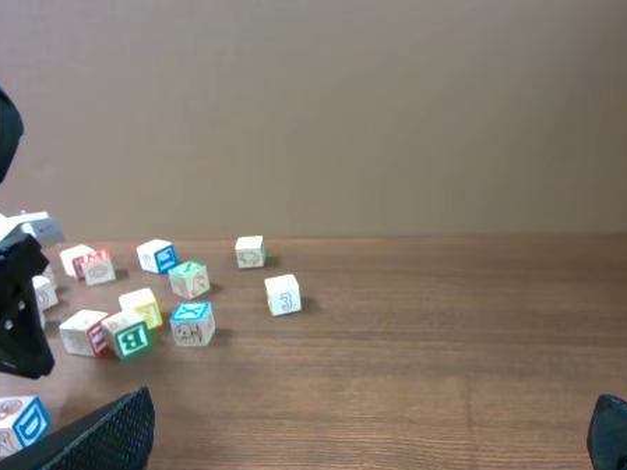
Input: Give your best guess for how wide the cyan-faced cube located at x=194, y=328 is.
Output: Around 3.8 cm across.
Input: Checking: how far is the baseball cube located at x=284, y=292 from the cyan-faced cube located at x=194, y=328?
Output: Just about 9.0 cm.
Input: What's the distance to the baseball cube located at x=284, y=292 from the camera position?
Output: The depth is 45.5 cm.
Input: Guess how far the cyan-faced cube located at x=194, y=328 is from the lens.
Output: Depth: 41.1 cm.
